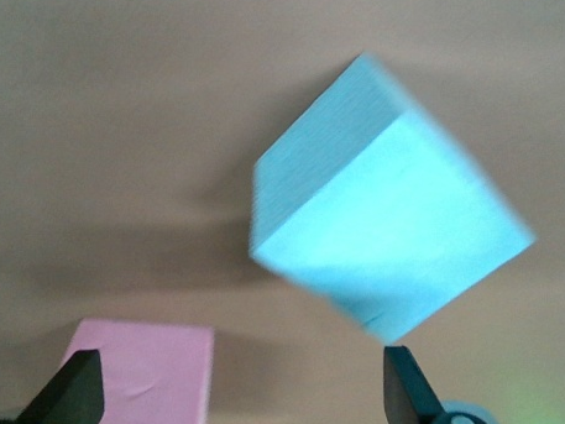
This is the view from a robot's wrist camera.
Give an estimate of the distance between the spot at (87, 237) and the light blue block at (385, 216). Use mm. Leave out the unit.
136

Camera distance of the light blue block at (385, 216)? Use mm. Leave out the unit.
130

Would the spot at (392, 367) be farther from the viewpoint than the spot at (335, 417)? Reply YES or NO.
NO

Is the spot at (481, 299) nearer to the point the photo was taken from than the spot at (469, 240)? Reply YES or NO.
NO

